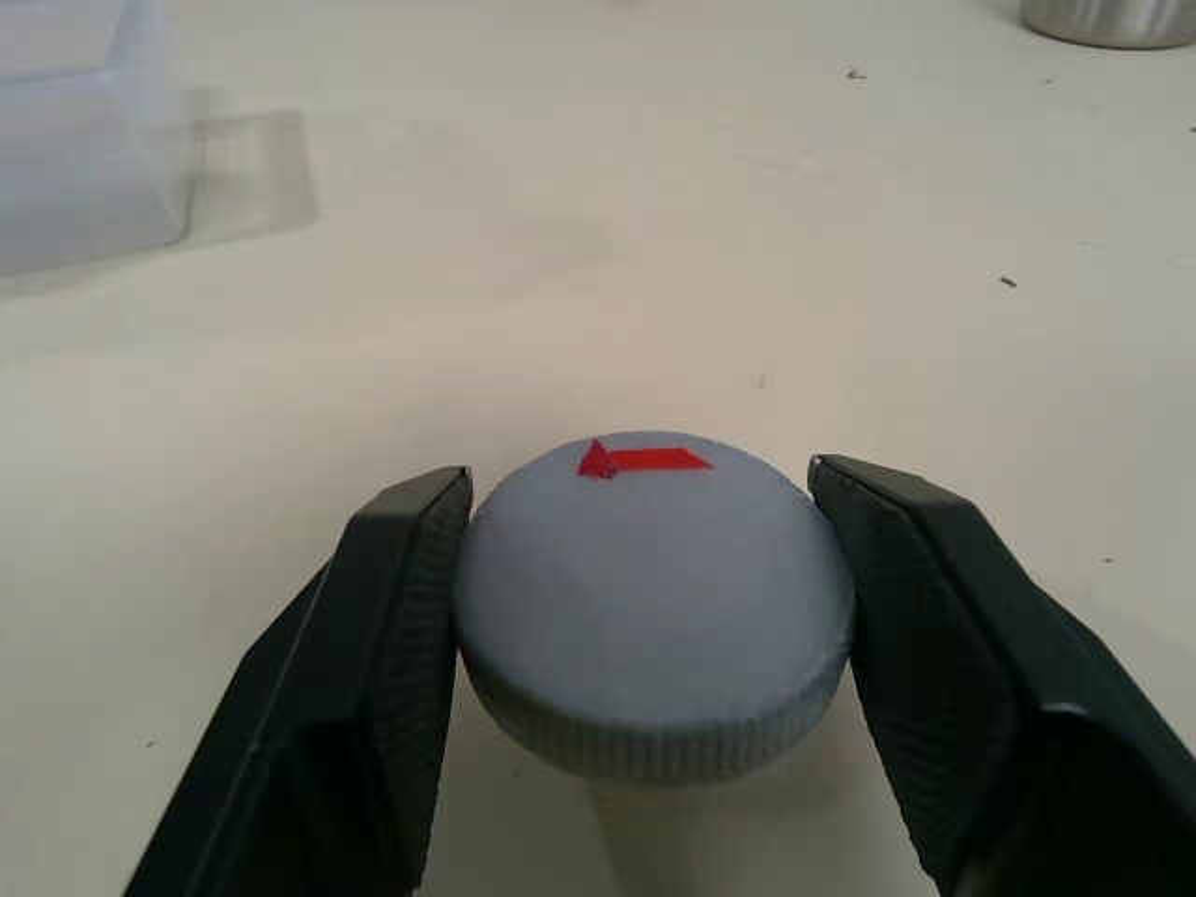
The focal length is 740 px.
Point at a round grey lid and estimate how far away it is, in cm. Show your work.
Position in the image: (653, 606)
Endpoints: (455, 608), (853, 608)
Size in pixels = 853 − 455 = 398 px
Real size ≈ 4.4 cm
Depth = focal length × real size / size in pixels = 740 × 4.4 / 398 = 8.2 cm
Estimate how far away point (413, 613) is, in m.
0.07
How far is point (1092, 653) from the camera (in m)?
0.06
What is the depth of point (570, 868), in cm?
8.7
